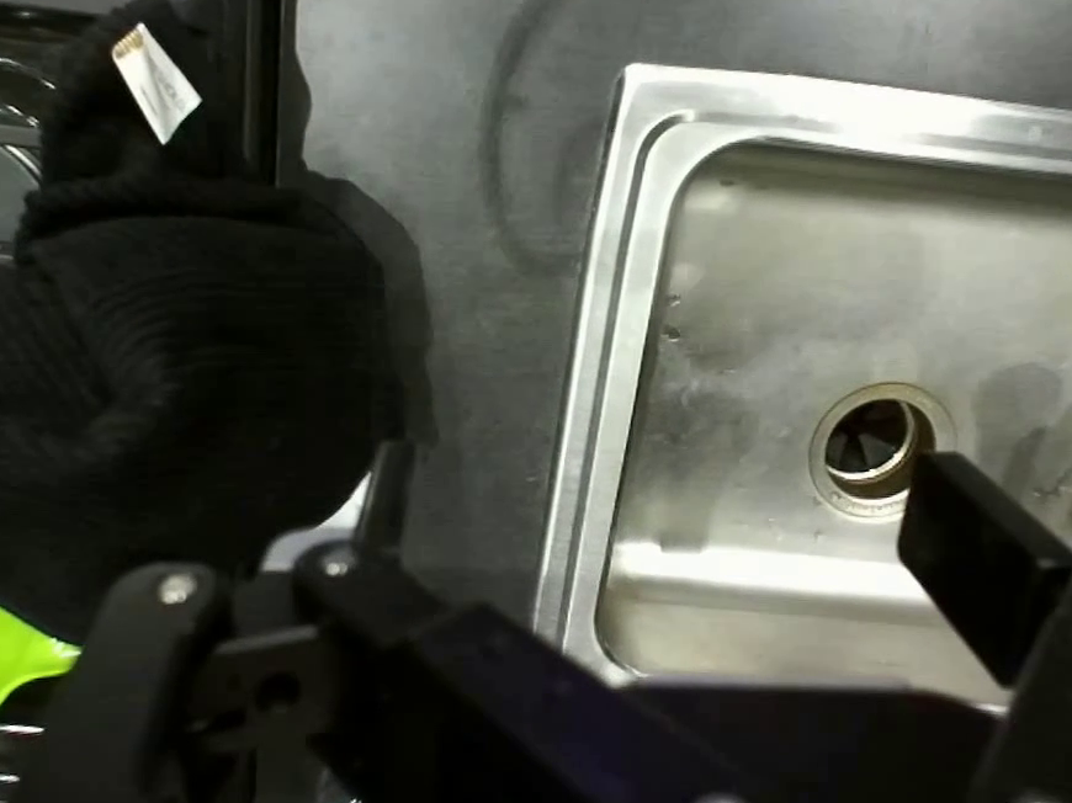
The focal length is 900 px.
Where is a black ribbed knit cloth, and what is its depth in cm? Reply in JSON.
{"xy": [133, 392], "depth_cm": 31.7}
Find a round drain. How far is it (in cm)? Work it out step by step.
Location: (882, 426)
Endpoints: (832, 504), (918, 389)
Apparent size = sqrt((918 - 832)^2 + (504 - 389)^2) = 144 px
Real size: about 11.5 cm
Distance from the camera = focal length * real size / apparent size = 900 * 11.5 / 144 = 71.9 cm
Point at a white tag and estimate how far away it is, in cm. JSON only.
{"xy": [165, 96], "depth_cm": 38.3}
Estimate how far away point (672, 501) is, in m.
0.722
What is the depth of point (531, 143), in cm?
50.6
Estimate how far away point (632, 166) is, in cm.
50.8
